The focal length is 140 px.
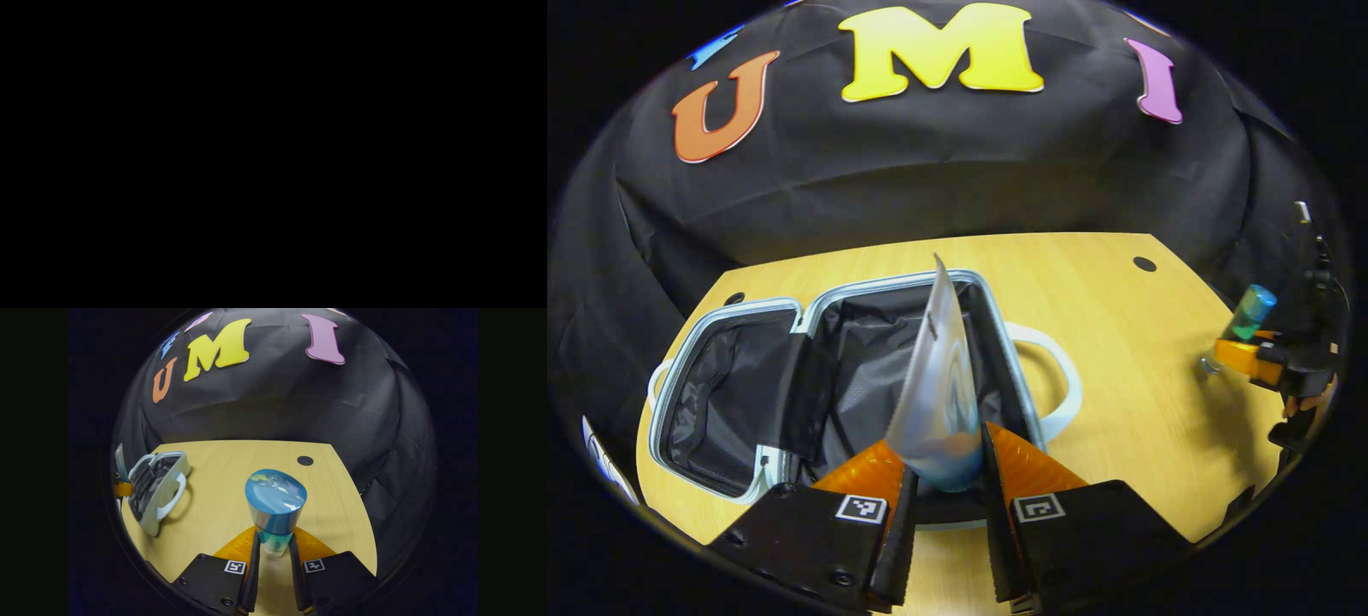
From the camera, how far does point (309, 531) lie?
24.0cm

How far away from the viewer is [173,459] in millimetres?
375

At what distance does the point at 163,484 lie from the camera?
0.264 metres

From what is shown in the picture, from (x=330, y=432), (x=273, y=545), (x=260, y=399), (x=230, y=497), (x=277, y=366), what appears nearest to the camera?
(x=273, y=545)

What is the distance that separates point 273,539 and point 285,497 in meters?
0.054

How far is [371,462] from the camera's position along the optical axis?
0.619 m

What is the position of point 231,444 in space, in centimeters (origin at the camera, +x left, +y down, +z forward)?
(18.5, -10.2, 55.0)

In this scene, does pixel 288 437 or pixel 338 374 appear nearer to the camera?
pixel 338 374

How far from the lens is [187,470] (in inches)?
14.68

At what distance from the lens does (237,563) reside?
6.8 centimetres

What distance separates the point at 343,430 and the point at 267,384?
382mm

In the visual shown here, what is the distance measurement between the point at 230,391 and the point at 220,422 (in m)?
0.166

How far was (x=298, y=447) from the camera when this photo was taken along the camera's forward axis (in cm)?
51.6

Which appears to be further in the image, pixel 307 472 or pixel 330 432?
pixel 330 432

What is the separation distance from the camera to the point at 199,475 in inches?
15.23

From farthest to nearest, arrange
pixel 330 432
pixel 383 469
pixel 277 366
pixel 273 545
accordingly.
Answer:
1. pixel 383 469
2. pixel 330 432
3. pixel 277 366
4. pixel 273 545

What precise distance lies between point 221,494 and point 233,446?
266mm

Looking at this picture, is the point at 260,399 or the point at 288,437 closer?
the point at 260,399

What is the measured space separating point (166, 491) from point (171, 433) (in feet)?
1.990

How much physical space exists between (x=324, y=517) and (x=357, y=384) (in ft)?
1.854

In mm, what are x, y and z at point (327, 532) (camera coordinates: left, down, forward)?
(-110, 159, 234)

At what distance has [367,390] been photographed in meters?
0.381

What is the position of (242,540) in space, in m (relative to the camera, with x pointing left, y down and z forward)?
(0.029, 0.080, 0.105)
